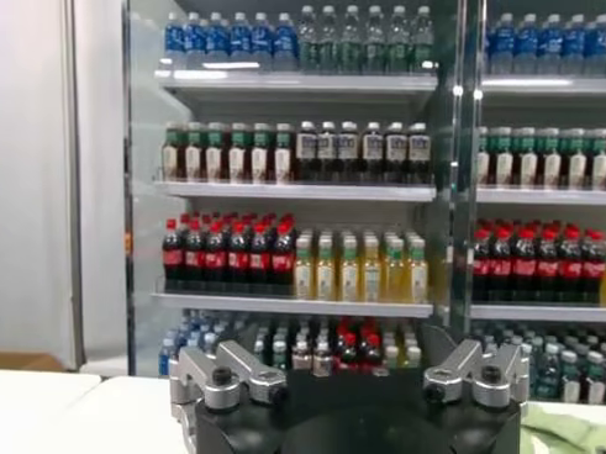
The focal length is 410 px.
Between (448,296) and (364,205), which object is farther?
(364,205)

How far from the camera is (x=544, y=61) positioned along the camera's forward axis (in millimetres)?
1229

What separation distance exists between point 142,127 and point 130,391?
0.909 meters

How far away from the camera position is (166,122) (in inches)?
54.84

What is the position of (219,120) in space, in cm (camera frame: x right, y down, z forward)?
(-32.7, -41.7, 160.6)

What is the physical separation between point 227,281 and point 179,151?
1.443 ft

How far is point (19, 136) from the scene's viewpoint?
1.934 meters

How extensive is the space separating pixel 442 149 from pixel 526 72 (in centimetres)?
40.2

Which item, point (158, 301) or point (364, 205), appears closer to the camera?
point (158, 301)

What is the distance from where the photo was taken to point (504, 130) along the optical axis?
1.235m

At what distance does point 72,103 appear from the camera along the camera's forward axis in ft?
6.147

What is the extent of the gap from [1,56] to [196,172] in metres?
1.345

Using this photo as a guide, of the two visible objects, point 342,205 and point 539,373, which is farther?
point 342,205

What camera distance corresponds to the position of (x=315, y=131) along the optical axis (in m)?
1.275

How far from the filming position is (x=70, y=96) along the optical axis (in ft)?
6.131

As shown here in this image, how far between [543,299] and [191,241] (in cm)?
112.1

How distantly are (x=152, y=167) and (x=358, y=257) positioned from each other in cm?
71.9

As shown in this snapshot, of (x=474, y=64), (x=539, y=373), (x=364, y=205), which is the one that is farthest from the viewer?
(x=364, y=205)

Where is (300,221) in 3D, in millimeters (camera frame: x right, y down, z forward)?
(-8, -21, 1574)

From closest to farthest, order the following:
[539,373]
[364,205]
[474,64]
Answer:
[474,64] < [539,373] < [364,205]

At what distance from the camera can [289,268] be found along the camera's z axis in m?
1.281

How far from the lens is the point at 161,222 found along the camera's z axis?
55.73 inches

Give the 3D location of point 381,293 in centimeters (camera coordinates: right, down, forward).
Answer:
(25.1, 20.9, 127.2)
